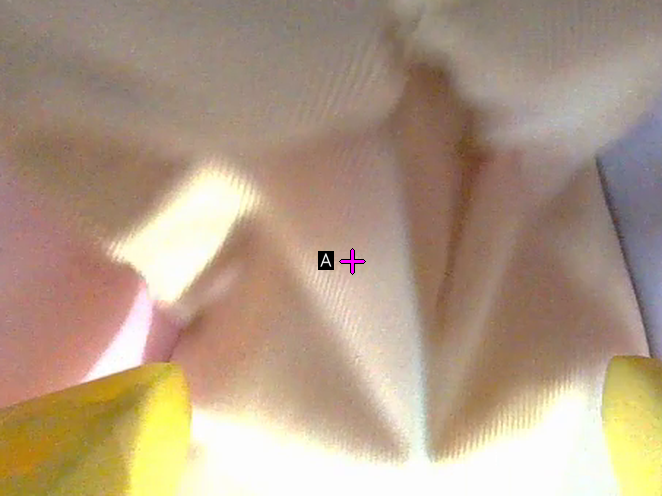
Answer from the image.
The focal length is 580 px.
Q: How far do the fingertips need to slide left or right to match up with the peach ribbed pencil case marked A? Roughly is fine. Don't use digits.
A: Seven millimetres left.
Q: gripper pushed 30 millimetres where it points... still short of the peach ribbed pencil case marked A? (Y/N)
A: N.
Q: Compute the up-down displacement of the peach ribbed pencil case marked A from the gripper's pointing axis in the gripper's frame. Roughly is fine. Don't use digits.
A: Fifteen millimetres up.
